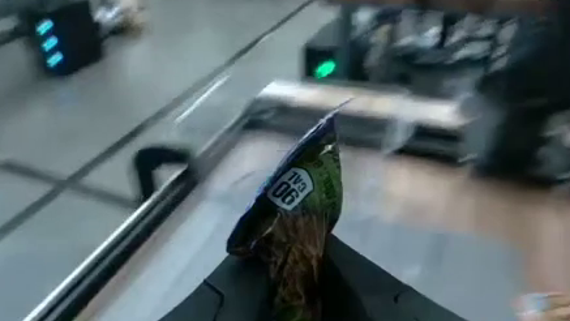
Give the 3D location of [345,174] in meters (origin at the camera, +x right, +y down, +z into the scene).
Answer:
(0.077, 0.018, 0.558)

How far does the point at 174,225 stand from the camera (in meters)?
0.475

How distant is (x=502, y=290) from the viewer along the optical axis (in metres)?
0.399

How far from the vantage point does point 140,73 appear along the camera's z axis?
10.347 ft

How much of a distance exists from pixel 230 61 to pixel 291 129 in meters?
2.766

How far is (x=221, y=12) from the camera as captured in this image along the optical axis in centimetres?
448.4

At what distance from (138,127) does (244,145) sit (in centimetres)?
200.2

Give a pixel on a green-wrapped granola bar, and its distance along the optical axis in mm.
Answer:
(298, 223), 86 mm

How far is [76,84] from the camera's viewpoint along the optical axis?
3000 millimetres

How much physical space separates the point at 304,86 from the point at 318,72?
1.491m

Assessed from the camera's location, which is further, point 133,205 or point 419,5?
point 133,205

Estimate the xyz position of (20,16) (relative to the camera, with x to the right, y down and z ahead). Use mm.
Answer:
(-1947, -1060, 3010)

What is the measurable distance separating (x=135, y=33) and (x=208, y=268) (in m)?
4.009

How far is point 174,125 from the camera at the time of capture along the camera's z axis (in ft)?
8.048

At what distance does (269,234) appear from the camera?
84 mm

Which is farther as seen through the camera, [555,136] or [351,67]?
[351,67]

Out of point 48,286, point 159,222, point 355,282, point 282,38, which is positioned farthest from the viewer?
point 282,38

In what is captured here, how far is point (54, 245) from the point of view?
1.623 meters
